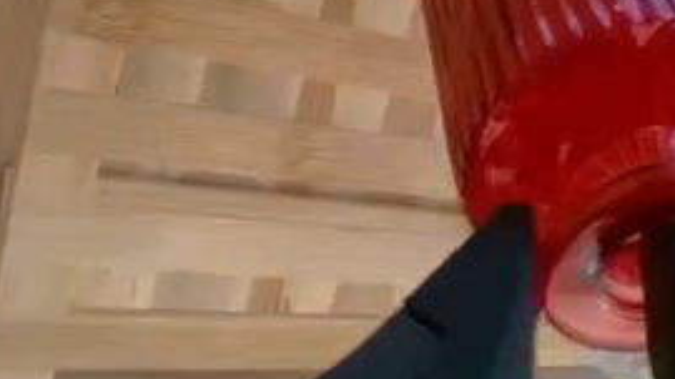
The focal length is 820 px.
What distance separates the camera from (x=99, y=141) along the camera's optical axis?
0.199 m

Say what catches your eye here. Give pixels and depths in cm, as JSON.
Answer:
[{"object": "red ribbed vase", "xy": [570, 21], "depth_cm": 10.3}]

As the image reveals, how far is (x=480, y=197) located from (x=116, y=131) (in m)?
0.114

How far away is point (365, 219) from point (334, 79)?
4.1 cm

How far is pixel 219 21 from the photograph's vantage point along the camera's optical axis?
0.196 m

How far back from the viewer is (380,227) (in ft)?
0.751

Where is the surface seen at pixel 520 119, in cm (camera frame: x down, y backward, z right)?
(-0.9, -10.3, 2.4)

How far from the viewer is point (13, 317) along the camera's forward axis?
209 millimetres

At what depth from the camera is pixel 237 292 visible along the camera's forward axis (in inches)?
8.79

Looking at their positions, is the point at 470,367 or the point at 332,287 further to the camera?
the point at 332,287

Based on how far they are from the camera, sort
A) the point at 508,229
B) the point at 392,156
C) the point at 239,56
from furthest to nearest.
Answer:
the point at 392,156, the point at 239,56, the point at 508,229

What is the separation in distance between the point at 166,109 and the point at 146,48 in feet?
0.049

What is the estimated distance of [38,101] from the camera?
19.2 centimetres

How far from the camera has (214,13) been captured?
0.640 feet

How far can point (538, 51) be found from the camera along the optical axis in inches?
4.04

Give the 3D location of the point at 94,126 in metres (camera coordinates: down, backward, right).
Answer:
(-0.015, -0.197, -0.053)

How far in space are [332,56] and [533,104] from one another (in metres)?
0.111

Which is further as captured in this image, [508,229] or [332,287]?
[332,287]
